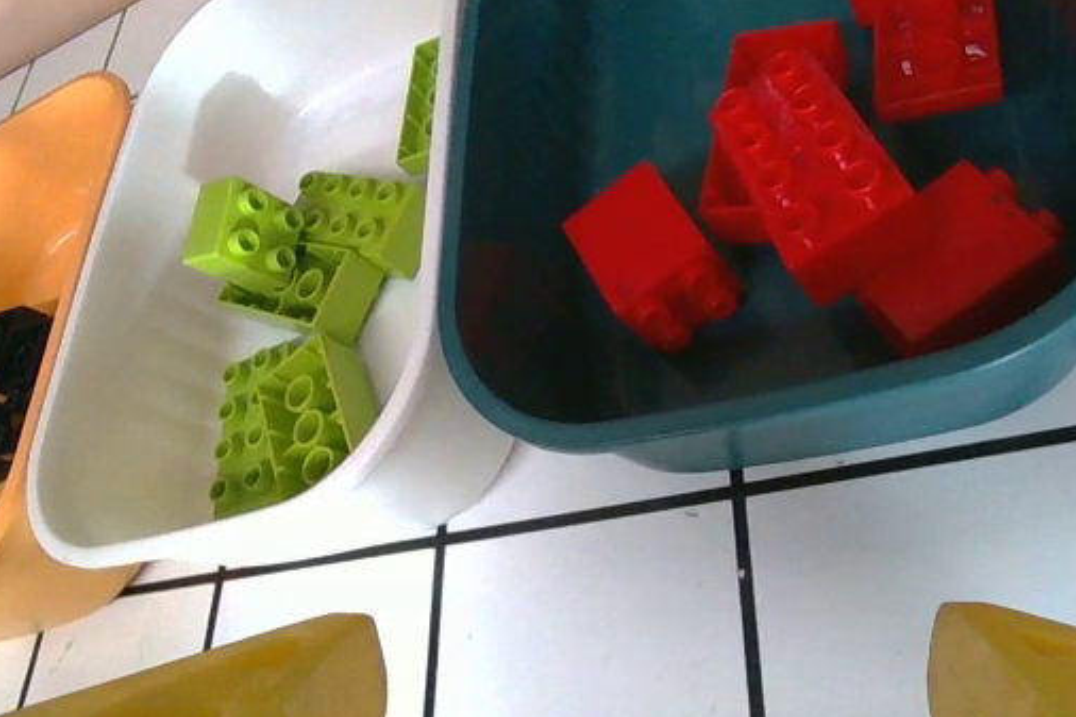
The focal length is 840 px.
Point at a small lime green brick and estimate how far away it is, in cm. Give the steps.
Pixel: (243, 230)
Endpoints: (191, 215), (295, 252)
Span in pixels = √((295 - 191)² + (252 - 215)²) = 110 px
True span ≈ 3.8 cm
Depth = focal length · true span / span in pixels = 840 · 3.8 / 110 = 29.0 cm
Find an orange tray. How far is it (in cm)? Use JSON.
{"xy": [30, 177], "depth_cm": 42.0}
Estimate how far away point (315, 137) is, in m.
0.383
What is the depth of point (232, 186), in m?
0.296
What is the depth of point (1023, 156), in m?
0.222
